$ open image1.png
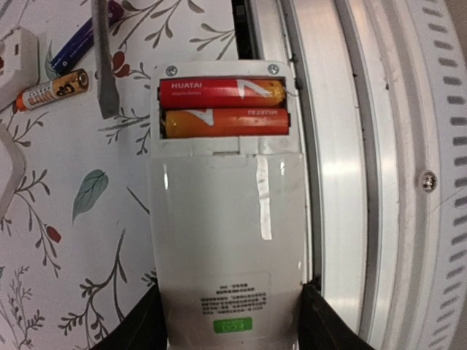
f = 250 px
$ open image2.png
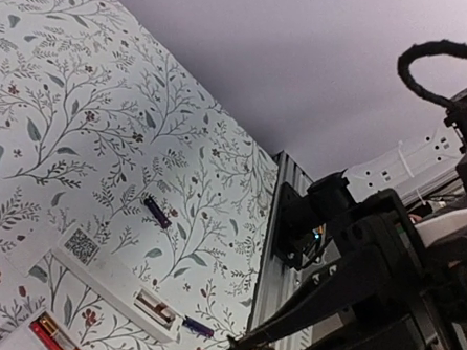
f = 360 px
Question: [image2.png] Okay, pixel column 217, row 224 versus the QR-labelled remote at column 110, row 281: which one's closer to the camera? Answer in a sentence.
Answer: The QR-labelled remote at column 110, row 281 sits closer.

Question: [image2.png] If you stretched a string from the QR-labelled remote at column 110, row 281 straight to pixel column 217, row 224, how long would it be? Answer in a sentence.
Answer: I get 0.218 m.

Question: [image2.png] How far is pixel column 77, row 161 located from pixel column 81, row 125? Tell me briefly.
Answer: ~0.055 m

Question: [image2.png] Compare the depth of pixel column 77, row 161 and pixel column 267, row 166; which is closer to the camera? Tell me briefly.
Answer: Pixel column 77, row 161, it seems.

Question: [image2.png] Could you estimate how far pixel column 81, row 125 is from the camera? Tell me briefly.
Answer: Approximately 0.408 m.

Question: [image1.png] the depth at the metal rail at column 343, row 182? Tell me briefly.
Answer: Roughly 0.099 m from the viewpoint.

